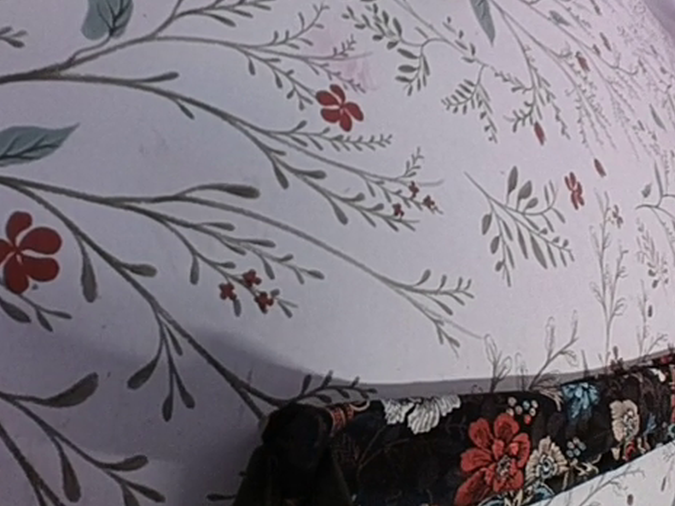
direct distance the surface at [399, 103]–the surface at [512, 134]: 6.1 cm
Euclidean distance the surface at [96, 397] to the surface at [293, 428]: 3.9 cm
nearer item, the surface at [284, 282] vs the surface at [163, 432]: the surface at [163, 432]
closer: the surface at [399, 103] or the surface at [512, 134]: the surface at [399, 103]
